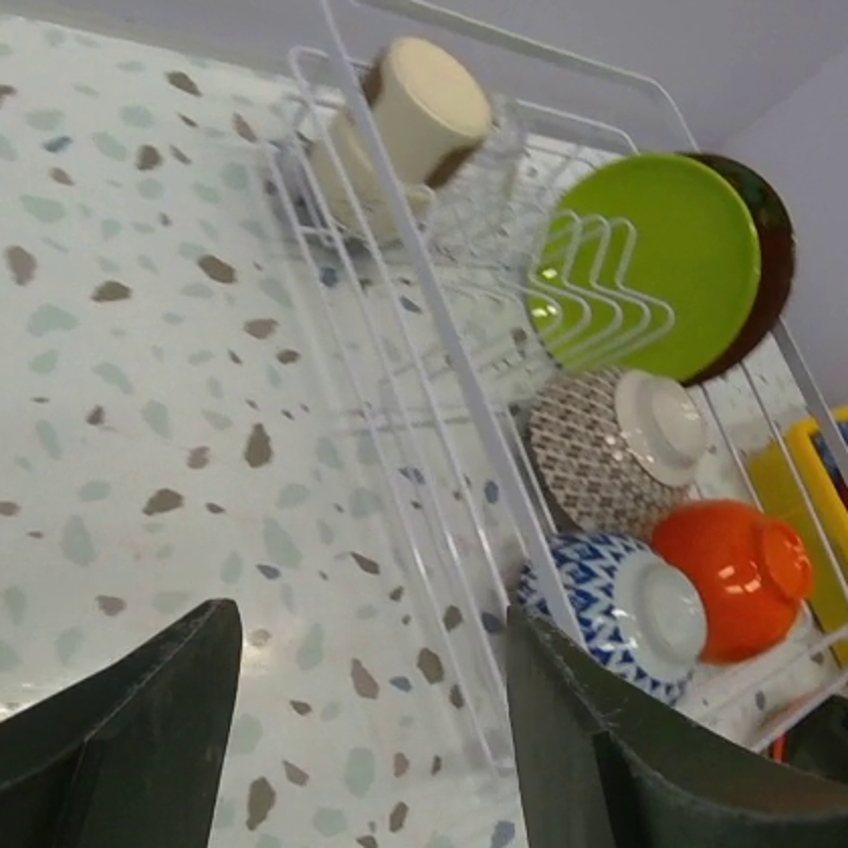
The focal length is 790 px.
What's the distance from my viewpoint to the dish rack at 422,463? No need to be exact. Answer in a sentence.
I'd say 17 inches.
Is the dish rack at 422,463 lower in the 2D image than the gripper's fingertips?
No.
